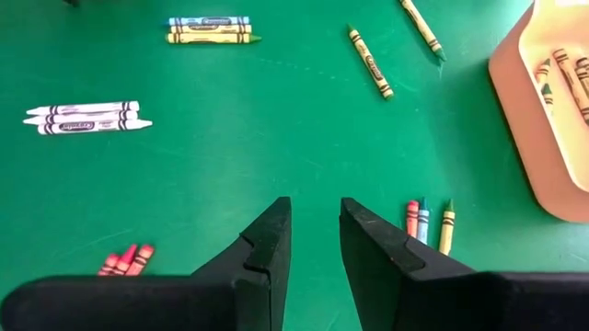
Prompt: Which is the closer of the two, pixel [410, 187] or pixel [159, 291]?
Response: Pixel [159, 291].

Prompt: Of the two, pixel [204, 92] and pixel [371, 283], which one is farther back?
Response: Pixel [204, 92].

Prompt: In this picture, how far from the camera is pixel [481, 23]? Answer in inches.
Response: 12.8 inches.

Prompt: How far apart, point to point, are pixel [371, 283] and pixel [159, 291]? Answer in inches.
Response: 2.3 inches.

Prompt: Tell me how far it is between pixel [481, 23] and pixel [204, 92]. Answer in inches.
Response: 12.1 inches.

